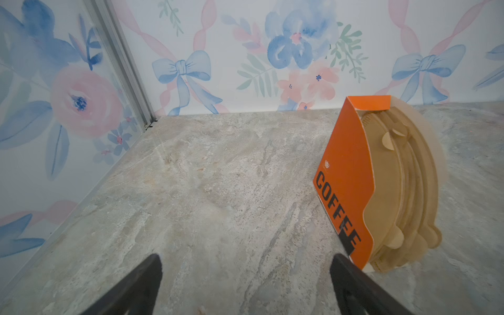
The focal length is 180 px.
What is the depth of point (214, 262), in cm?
18.4
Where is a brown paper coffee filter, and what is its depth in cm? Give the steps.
Position in the image: (384, 206)
Edge pixels: (382, 123), (384, 242)
Apparent size = √((384 - 382)² + (242 - 123)²) = 119 px
Real size ≈ 10.9 cm
Distance = focal length × real size / apparent size = 180 × 10.9 / 119 = 16.5 cm
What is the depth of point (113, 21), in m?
0.371
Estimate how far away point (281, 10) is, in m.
0.365
